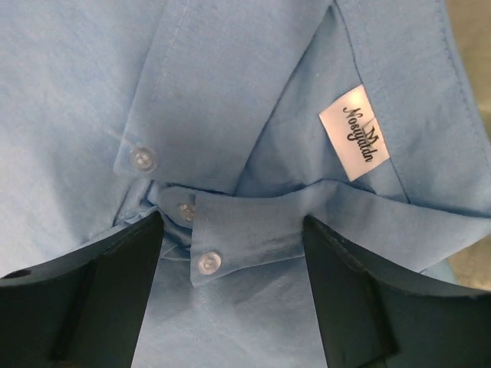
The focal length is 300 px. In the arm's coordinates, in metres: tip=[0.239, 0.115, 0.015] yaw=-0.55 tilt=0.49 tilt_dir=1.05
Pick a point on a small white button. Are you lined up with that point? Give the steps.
Small white button: at (210, 261)
Going straight down, the gripper lands at: (232, 221)
Offset right in the image ≈ -0.009 m
Offset up in the image ≈ -0.010 m
Image right, in the arm's axes = (cos(yaw), sin(yaw)) = (cos(-0.55), sin(-0.55)) = (0.853, -0.523)
Image up, in the arm's axes = (-sin(yaw), cos(yaw)) = (0.523, 0.853)
Move = offset right · image right + offset up · image up = -0.009 · (0.853, -0.523) + (-0.010) · (0.523, 0.853) = (-0.013, -0.004) m
Goal = tip + move = (0.239, 0.115) + (-0.013, -0.004) = (0.226, 0.111) m
Distance to move = √((-0.013)² + (-0.004)²) = 0.014 m
Lined up (within 0.02 m)? 0.014 < 0.02, so yes
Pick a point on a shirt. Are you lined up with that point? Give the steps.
Shirt: at (174, 107)
Going straight down, the gripper lands at: (232, 221)
Offset right in the image ≈ -0.021 m
Offset up in the image ≈ 0.057 m
Image right, in the arm's axes = (cos(yaw), sin(yaw)) = (cos(-0.55), sin(-0.55)) = (0.853, -0.523)
Image up, in the arm's axes = (-sin(yaw), cos(yaw)) = (0.523, 0.853)
Move = offset right · image right + offset up · image up = -0.021 · (0.853, -0.523) + 0.057 · (0.523, 0.853) = (0.012, 0.060) m
Goal = tip + move = (0.239, 0.115) + (0.012, 0.060) = (0.251, 0.175) m
Distance to move = √(0.012² + 0.060²) = 0.061 m
Lined up (within 0.02 m)? 0.061 ≥ 0.02, so no
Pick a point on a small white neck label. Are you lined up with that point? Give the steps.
Small white neck label: at (348, 120)
Going straight down, the gripper lands at: (232, 221)
Offset right in the image ≈ 0.049 m
Offset up in the image ≈ 0.051 m
Image right, in the arm's axes = (cos(yaw), sin(yaw)) = (cos(-0.55), sin(-0.55)) = (0.853, -0.523)
Image up, in the arm's axes = (-sin(yaw), cos(yaw)) = (0.523, 0.853)
Move = offset right · image right + offset up · image up = 0.049 · (0.853, -0.523) + 0.051 · (0.523, 0.853) = (0.068, 0.018) m
Goal = tip + move = (0.239, 0.115) + (0.068, 0.018) = (0.307, 0.133) m
Distance to move = √(0.068² + 0.018²) = 0.070 m
Lined up (within 0.02 m)? 0.070 ≥ 0.02, so no
